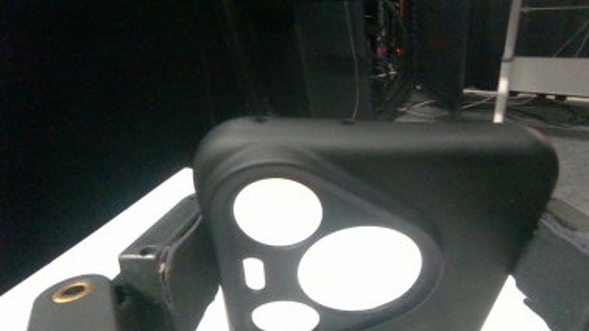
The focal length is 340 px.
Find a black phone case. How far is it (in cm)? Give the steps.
Position in the image: (373, 250)
Endpoints: (215, 245), (522, 245)
Size in pixels = 522 − 215 = 307 px
Real size ≈ 7.2 cm
Depth = focal length × real size / size in pixels = 340 × 7.2 / 307 = 8.0 cm
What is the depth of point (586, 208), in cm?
123.5
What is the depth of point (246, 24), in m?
1.38
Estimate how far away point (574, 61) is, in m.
1.30
